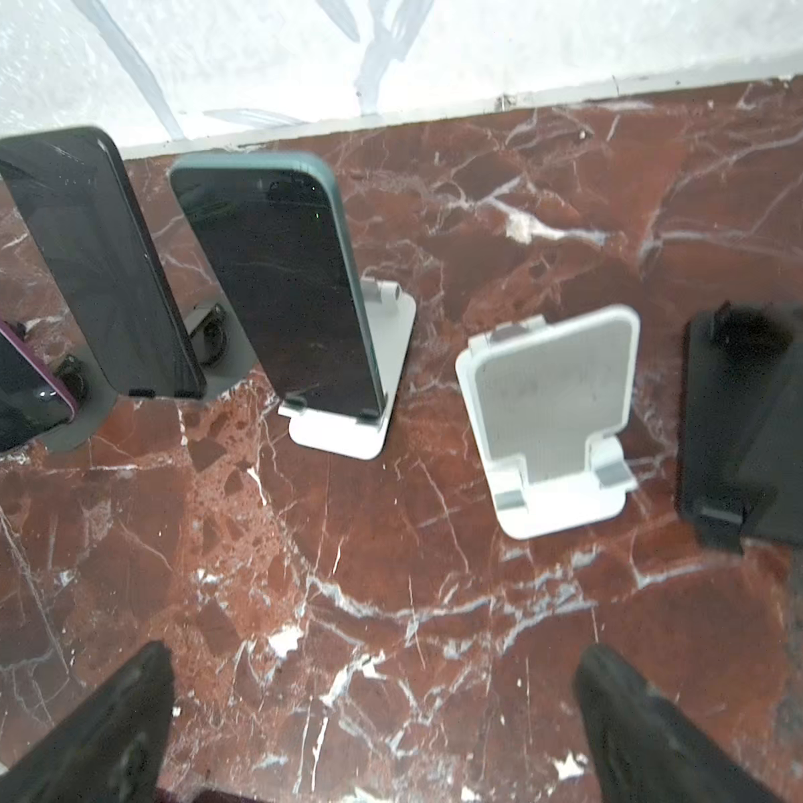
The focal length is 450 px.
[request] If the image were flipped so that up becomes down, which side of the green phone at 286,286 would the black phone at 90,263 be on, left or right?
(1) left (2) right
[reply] (1)
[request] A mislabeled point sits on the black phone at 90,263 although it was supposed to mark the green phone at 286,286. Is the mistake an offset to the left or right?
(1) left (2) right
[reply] (1)
